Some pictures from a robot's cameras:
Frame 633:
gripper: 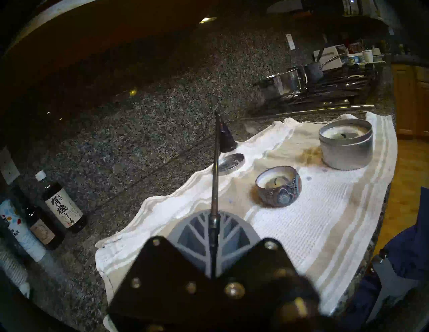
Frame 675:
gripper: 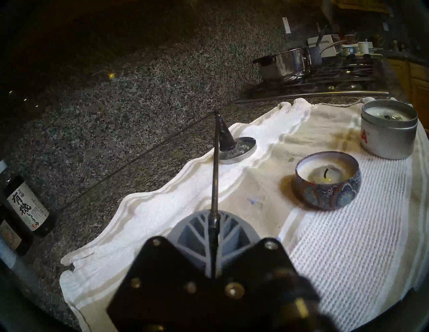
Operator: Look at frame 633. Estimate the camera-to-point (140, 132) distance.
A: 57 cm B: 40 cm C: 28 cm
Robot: A
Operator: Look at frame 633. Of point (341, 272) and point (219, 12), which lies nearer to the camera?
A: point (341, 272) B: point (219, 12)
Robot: A
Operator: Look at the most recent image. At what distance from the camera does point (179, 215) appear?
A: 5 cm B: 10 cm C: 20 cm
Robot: C
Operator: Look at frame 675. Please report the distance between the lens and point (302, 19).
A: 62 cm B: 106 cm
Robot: B
